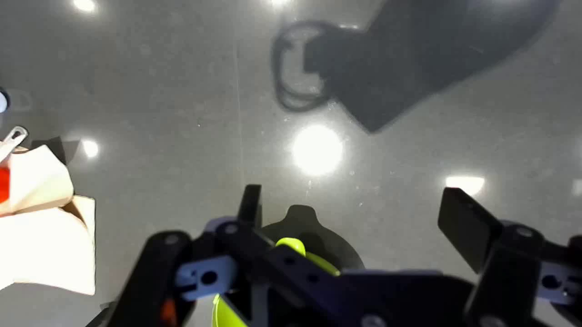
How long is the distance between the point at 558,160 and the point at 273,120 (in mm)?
332

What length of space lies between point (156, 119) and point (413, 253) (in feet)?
1.23

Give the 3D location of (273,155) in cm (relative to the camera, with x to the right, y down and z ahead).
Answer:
(-2.3, -1.2, 42.6)

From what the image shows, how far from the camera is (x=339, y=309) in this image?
0.07 metres

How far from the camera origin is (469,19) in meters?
0.36

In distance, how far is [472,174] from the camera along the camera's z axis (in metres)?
0.40

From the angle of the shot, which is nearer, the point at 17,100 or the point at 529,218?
the point at 529,218

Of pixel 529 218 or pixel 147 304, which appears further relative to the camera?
pixel 529 218

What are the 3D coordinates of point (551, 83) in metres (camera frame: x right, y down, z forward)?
(0.282, -0.087, 0.363)

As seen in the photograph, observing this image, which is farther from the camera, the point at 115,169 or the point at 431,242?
the point at 115,169

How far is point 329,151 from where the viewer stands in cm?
41.4

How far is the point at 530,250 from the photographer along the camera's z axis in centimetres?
10.4

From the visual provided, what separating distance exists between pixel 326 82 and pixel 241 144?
0.13 meters

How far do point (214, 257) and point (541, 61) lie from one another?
1.346ft

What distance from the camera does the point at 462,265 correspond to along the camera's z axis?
0.42 m

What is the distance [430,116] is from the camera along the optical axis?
0.39m

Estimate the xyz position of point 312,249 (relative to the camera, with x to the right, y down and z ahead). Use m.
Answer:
(0.027, 0.115, 0.451)

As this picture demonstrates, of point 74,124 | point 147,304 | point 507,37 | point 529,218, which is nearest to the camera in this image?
point 147,304

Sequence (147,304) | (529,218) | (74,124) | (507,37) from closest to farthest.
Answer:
(147,304), (507,37), (529,218), (74,124)

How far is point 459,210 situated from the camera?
0.473ft

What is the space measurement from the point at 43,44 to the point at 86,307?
39.7 cm

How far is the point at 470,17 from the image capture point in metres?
0.36

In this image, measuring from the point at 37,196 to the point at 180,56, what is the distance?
297mm
